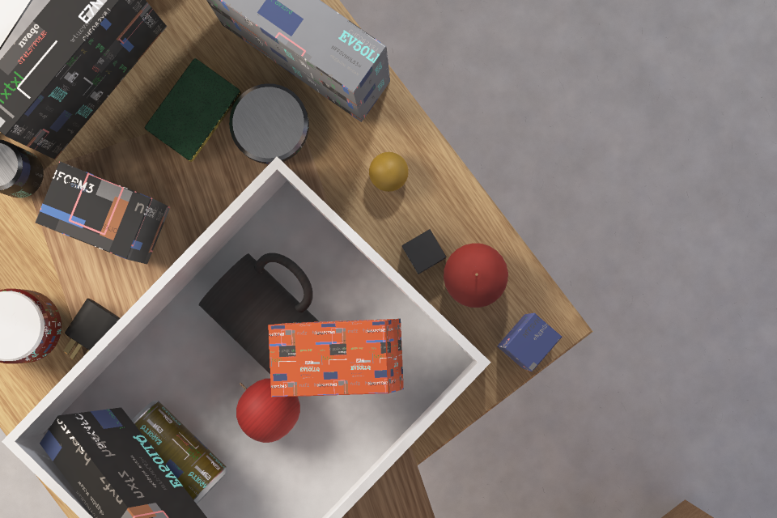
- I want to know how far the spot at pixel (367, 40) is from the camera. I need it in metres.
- It's 2.07 m away.
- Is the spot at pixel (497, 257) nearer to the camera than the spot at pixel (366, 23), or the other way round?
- That would be the spot at pixel (497, 257).
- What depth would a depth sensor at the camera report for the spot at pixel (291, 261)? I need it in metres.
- The camera is 2.27 m from the spot at pixel (291, 261).
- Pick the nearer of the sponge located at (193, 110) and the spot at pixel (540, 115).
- Should be the sponge located at (193, 110).
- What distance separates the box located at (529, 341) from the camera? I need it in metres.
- It's roughly 2.14 m from the lens.
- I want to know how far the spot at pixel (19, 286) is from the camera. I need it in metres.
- Estimated at 2.35 m.
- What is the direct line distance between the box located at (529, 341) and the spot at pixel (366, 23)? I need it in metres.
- The distance is about 1.14 m.
